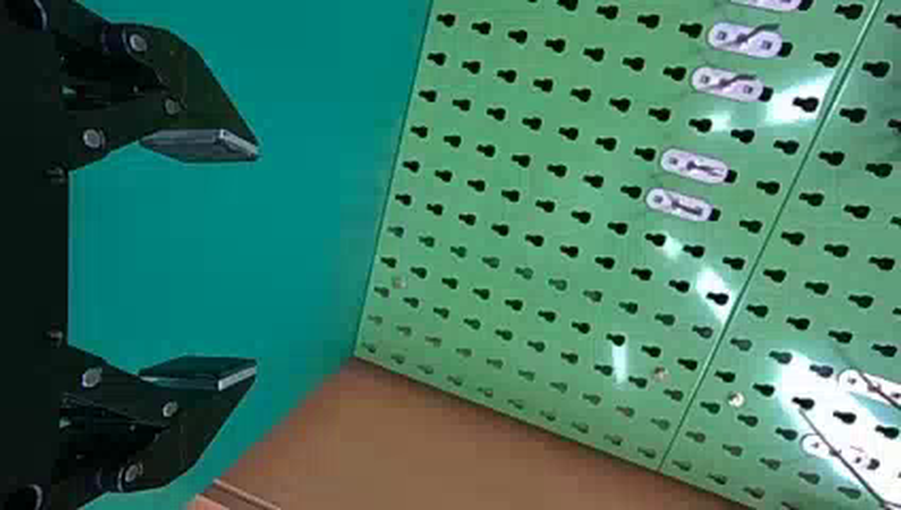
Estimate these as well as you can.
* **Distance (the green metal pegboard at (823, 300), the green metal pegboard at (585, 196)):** 31.6 centimetres
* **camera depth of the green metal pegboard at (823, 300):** 56.0 centimetres
